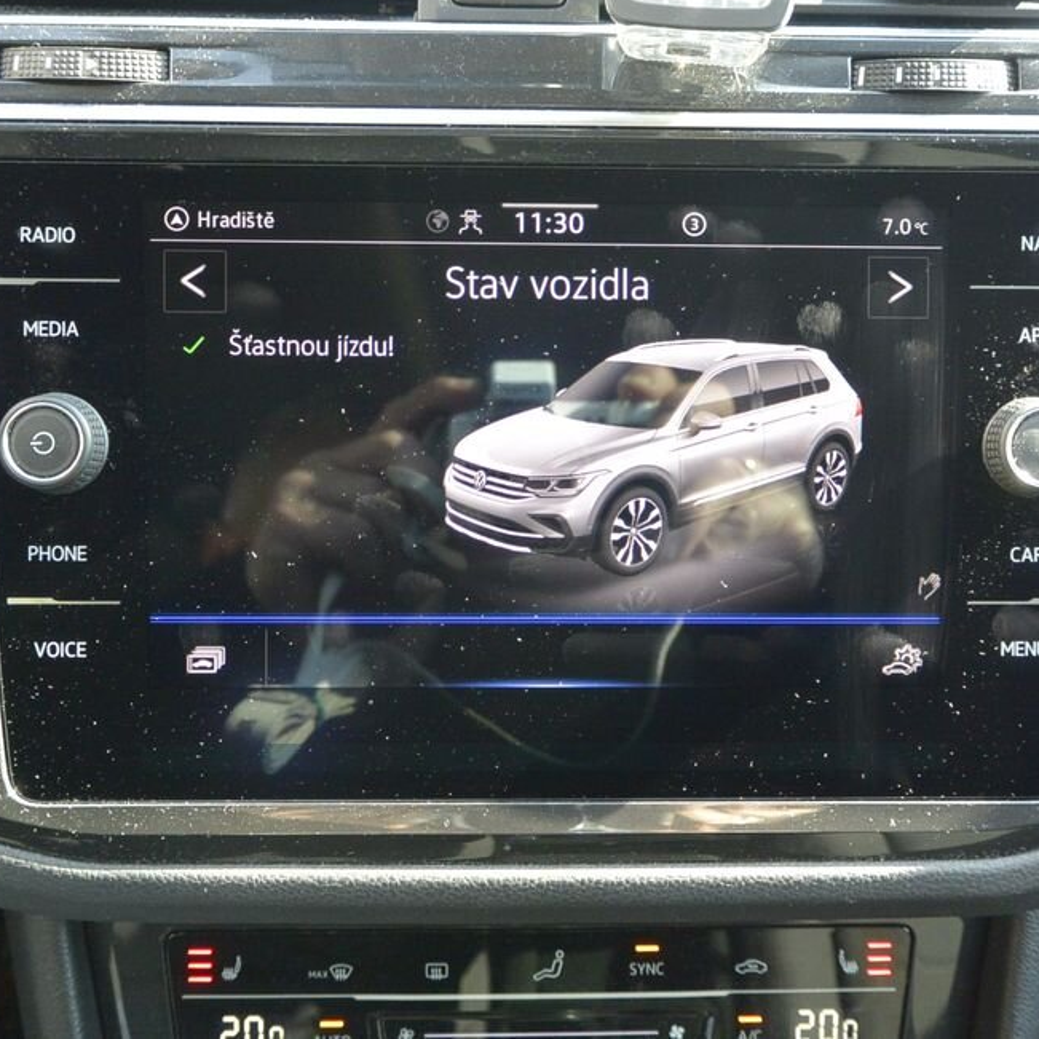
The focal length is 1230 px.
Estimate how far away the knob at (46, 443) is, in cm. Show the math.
Edge pixels: (0, 443), (110, 443)
Real size ≈ 2.4 cm
Size in pixels = 110 - 0 = 110 px
Depth = focal length × real size / size in pixels = 1230 × 2.4 / 110 = 26.8 cm
